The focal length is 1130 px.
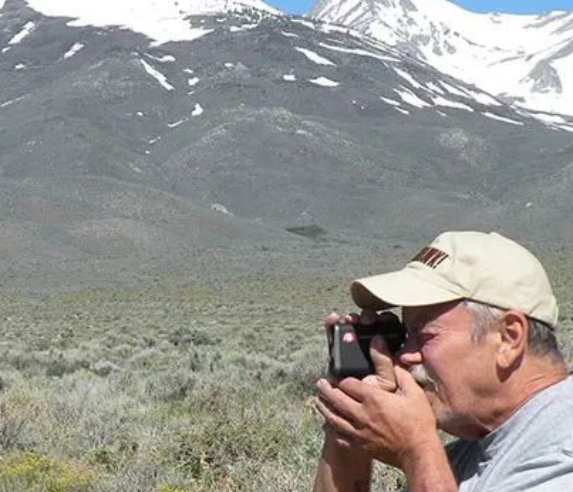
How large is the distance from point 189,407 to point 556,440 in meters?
9.84

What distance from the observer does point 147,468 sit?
799 centimetres

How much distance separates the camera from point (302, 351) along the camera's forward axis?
1974cm

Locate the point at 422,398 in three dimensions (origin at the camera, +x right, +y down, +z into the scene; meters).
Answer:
(0.23, 0.26, 1.93)

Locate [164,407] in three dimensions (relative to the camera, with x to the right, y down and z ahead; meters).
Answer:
(-1.28, 1.69, 11.72)

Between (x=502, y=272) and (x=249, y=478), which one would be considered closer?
(x=502, y=272)

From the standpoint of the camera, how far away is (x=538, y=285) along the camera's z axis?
204 cm

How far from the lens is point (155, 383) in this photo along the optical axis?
14.3 m

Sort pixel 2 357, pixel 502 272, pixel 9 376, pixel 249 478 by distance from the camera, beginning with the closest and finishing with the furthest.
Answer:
pixel 502 272
pixel 249 478
pixel 9 376
pixel 2 357

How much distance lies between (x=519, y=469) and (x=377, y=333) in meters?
0.36

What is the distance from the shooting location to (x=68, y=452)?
953 centimetres

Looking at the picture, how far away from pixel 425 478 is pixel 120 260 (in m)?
77.3

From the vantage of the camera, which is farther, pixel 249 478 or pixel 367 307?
pixel 249 478

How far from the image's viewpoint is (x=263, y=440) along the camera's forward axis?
28.1 feet

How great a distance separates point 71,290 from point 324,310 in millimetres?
19524

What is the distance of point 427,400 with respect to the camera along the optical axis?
1940mm

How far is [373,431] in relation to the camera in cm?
197

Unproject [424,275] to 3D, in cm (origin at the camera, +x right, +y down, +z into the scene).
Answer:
(25, 5, 205)

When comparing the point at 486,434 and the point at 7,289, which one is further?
the point at 7,289

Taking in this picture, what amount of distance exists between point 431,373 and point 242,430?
6.76m

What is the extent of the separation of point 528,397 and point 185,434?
7000 millimetres

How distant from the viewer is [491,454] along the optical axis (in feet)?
6.67

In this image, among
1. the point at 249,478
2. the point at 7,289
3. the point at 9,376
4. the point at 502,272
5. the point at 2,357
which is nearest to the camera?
the point at 502,272
